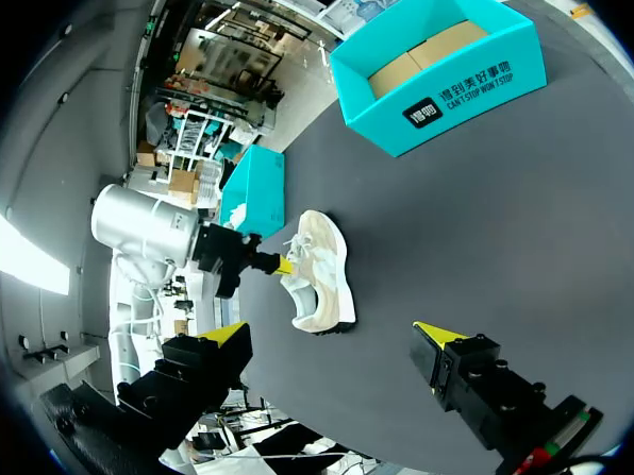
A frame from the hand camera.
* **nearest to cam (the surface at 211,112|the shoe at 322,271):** The shoe at 322,271.
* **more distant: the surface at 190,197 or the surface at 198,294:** The surface at 190,197.
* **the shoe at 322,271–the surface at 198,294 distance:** 2.0m.
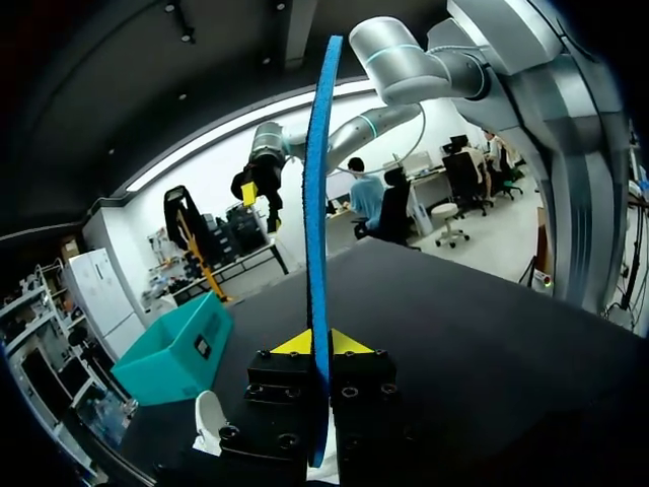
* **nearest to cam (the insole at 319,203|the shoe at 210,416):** The insole.
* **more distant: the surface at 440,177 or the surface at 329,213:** The surface at 440,177.
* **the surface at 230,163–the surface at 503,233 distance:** 3.8m.
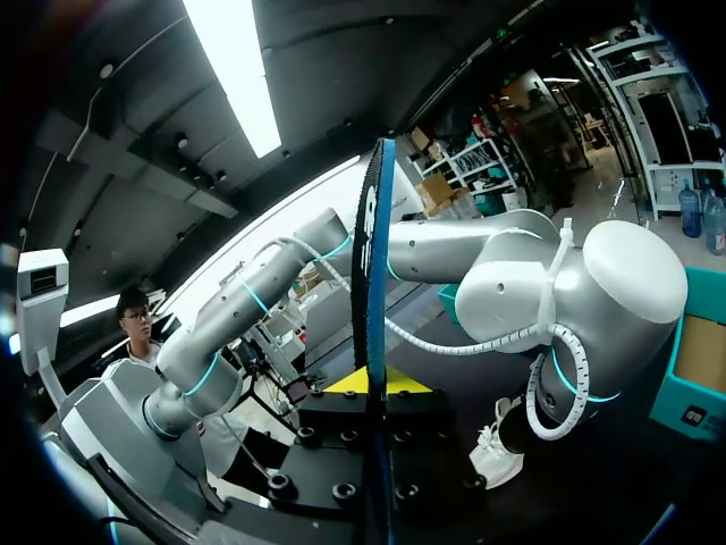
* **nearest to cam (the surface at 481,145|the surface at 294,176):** The surface at 481,145.
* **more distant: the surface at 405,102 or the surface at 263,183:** The surface at 263,183.
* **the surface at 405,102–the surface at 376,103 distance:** 0.9m.
